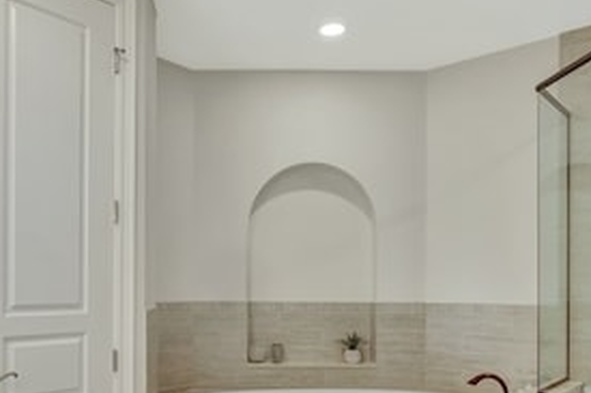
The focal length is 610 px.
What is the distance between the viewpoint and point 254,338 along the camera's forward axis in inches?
158

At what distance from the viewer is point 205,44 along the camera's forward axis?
367cm

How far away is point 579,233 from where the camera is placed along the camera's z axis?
10.6 feet

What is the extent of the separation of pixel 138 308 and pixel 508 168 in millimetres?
2450

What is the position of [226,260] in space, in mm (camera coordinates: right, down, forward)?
(-468, 439, 3994)

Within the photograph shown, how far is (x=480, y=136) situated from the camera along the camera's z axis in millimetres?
4052

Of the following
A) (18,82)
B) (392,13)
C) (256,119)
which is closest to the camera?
(18,82)

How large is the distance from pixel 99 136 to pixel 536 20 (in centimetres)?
239

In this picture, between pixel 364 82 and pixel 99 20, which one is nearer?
pixel 99 20

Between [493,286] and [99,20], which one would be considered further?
[493,286]

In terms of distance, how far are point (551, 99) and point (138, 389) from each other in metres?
2.62

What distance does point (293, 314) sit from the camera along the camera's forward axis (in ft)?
13.4

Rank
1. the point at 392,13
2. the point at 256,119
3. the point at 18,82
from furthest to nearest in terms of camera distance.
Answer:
the point at 256,119 > the point at 392,13 > the point at 18,82

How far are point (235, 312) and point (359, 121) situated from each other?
1510 mm

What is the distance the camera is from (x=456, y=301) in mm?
3969

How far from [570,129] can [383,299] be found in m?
1.47

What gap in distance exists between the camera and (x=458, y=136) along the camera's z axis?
4142 millimetres

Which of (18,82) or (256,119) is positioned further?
(256,119)

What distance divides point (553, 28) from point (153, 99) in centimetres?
222

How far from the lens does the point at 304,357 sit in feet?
13.2

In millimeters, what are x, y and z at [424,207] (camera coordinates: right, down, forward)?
(830, 100, 4204)

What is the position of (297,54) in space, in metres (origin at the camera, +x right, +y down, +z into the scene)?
(-0.01, -0.83, 3.90)

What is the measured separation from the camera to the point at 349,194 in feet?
14.2
